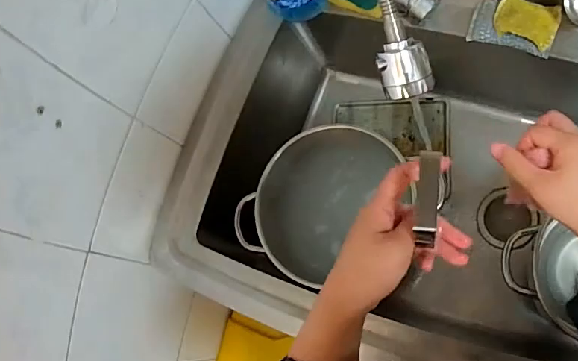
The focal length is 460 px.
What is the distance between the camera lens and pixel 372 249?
0.33 m

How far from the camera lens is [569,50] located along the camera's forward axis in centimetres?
53.2

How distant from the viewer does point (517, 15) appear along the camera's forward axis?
1.801ft

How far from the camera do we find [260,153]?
821 millimetres

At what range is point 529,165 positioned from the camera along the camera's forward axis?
1.119ft

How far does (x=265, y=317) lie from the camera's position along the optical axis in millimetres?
615

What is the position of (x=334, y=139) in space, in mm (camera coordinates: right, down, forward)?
(64, -58, 650)

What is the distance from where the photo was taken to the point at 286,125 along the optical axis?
0.88 m

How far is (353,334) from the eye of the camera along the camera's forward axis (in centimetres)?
34.7

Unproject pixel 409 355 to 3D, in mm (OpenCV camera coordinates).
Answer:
(136, 217, 522)

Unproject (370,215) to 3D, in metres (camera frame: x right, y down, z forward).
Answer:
(0.061, 0.027, 0.344)

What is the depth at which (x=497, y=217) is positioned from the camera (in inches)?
29.69

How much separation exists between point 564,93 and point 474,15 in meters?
0.22
